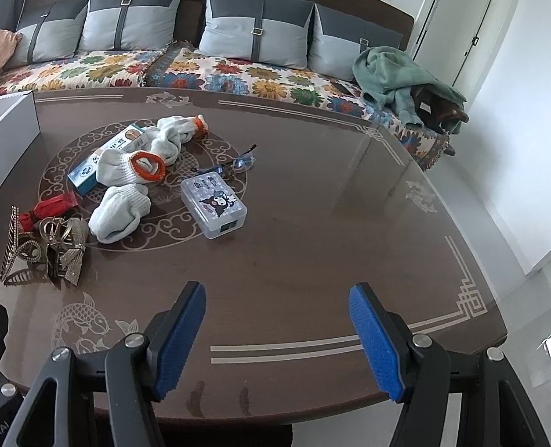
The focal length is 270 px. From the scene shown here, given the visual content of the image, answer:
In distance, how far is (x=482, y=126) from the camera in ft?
5.663

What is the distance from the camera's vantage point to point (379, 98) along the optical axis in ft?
3.580

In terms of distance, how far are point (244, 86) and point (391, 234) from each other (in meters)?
0.788

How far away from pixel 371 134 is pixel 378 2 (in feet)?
4.079

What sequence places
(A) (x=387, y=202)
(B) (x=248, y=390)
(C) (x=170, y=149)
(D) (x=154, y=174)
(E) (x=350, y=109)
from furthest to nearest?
(E) (x=350, y=109) > (A) (x=387, y=202) > (C) (x=170, y=149) > (D) (x=154, y=174) > (B) (x=248, y=390)

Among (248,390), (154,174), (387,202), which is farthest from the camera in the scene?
(387,202)

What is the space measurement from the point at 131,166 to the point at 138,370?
0.996ft

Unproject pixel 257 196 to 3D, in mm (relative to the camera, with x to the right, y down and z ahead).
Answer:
(-28, -42, 422)

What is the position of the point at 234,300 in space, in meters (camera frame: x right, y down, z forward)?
(-0.046, 0.089, 0.299)

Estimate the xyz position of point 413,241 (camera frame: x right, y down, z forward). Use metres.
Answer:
(0.250, 0.034, 0.446)

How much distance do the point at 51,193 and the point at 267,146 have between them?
1.364ft

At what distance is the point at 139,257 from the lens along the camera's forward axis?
300mm

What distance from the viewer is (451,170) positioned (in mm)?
2105

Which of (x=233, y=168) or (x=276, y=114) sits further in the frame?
(x=276, y=114)

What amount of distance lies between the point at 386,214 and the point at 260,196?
0.783ft

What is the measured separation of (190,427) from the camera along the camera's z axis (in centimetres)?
19.5

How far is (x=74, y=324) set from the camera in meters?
0.220

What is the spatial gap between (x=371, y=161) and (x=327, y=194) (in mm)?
214

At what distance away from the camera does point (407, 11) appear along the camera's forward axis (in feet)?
4.030

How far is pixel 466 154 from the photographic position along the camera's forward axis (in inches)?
76.78

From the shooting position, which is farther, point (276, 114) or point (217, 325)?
point (276, 114)

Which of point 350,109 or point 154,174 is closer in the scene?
point 154,174

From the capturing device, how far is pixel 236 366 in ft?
0.814
